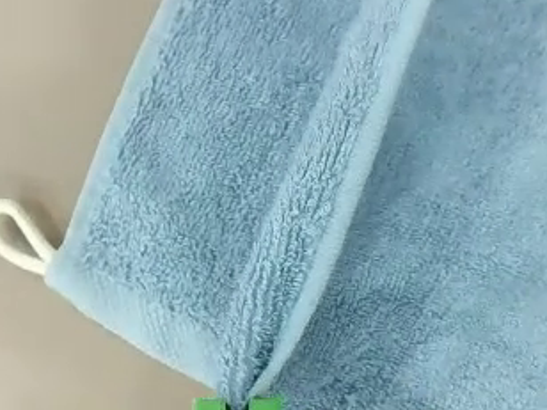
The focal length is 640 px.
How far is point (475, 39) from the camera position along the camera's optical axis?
0.180 meters

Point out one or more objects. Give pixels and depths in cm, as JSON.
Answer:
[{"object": "towel", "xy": [459, 169], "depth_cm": 18.5}]

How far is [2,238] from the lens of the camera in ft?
0.721

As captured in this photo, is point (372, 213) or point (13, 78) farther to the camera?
point (13, 78)

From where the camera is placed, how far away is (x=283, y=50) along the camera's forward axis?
0.193m

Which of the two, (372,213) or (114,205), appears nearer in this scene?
(372,213)

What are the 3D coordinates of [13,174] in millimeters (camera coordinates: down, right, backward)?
(-12, -92, -217)

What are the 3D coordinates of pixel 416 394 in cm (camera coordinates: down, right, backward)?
(5.9, 4.5, -19.2)

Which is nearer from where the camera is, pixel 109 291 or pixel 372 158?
pixel 372 158

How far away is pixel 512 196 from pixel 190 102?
0.103 m

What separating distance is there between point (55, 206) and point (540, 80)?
0.533 feet

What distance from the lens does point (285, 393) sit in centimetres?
19.6

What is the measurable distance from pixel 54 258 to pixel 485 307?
0.145 metres

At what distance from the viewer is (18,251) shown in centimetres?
21.9

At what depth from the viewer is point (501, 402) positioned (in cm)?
19.0

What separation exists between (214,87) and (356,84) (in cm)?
4.5

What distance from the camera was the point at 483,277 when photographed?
18.6cm

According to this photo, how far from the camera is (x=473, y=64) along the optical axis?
18.1 centimetres
